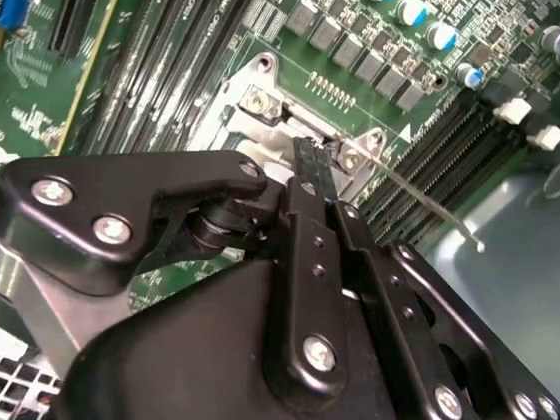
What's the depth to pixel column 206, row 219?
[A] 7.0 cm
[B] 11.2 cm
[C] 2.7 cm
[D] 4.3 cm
B
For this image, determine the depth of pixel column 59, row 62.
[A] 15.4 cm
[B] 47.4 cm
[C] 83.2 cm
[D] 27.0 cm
A
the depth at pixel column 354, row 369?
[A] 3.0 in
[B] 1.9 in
A
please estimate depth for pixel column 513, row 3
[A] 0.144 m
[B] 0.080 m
A
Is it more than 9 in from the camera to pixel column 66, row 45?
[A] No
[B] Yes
A
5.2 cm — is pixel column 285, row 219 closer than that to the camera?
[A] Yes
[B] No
B
